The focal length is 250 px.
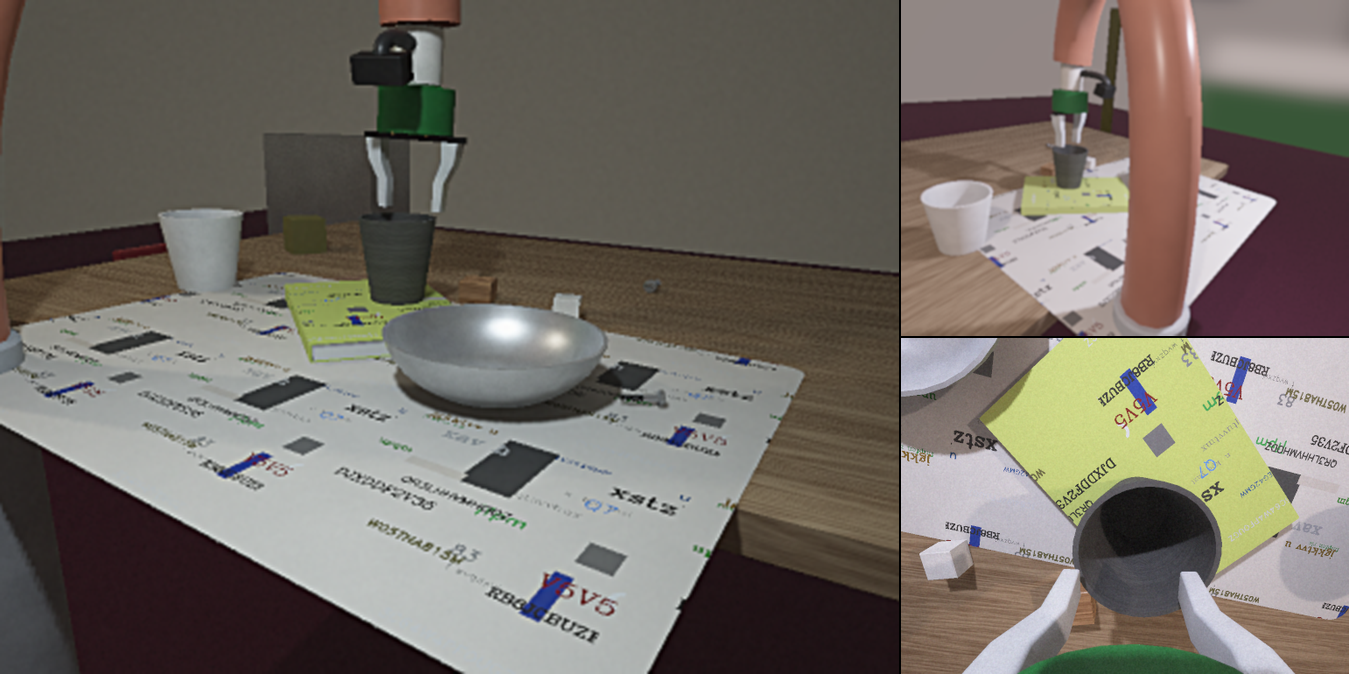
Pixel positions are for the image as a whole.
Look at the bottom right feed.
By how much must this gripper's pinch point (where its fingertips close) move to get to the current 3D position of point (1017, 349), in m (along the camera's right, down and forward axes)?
(-0.082, -0.156, 0.063)

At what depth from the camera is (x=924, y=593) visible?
24.0cm

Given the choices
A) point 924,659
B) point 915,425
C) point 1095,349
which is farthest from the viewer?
point 924,659

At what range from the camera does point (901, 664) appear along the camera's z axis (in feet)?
0.86

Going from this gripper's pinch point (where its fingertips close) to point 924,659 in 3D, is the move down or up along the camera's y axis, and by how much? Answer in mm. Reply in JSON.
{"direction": "down", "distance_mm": 122}

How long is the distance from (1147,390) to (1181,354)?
0.107ft

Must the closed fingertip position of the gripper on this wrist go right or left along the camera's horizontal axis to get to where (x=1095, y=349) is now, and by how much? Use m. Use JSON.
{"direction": "left", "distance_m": 0.023}

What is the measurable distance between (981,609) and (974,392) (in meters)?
0.20

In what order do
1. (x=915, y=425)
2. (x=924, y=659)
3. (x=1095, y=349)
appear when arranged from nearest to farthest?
1. (x=1095, y=349)
2. (x=915, y=425)
3. (x=924, y=659)

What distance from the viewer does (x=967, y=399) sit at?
19.5 centimetres

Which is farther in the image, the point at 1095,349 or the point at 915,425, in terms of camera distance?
the point at 915,425

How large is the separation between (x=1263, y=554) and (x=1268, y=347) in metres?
0.17

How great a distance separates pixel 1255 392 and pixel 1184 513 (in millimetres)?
121

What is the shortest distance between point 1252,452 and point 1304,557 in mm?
124

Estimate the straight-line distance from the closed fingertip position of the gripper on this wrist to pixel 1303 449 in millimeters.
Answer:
194

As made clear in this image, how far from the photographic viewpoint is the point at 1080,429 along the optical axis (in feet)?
0.62

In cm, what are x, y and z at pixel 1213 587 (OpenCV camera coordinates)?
(8.7, 8.0, 24.6)

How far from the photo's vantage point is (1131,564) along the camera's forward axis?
0.17 m

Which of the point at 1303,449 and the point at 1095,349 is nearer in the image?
the point at 1095,349

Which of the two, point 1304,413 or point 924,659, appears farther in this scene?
point 924,659

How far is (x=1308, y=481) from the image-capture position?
0.720 feet

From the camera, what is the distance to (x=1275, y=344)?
0.19 m

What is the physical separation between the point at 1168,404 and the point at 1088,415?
0.195 ft

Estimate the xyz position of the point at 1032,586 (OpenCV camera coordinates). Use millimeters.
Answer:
(-89, 77, 241)

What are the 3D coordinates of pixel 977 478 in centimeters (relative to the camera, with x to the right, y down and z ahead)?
(-12.4, -2.3, 21.2)

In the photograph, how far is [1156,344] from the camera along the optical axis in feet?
0.57

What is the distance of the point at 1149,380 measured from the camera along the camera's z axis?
7.08 inches
